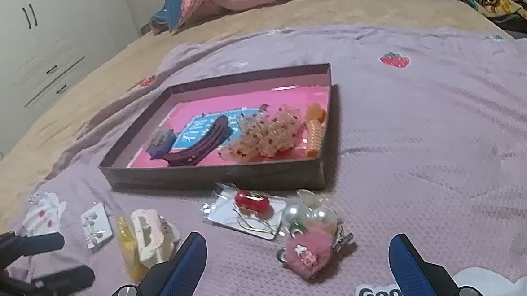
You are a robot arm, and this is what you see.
width of the pink fluffy clip at pixel (308, 252)?
Options: 7.2 cm | 3.9 cm | 13.5 cm | 2.1 cm
3.9 cm
Based on this photo, what's the distance between the purple blanket at pixel (475, 145) and the tan sheet at pixel (448, 14)?
Options: 218.1 cm | 72.7 cm | 125.9 cm | 42.0 cm
72.7 cm
Range to the purple blanket?
Options: 12.8 cm | 26.4 cm
26.4 cm
